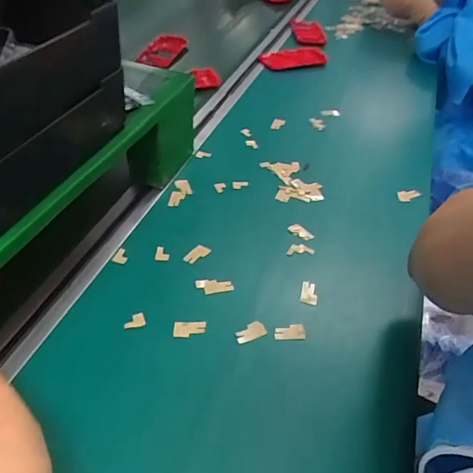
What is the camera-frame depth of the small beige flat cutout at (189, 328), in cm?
41.4
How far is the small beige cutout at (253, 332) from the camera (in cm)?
41.6
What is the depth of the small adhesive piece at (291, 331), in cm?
42.0
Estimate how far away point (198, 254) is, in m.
0.481
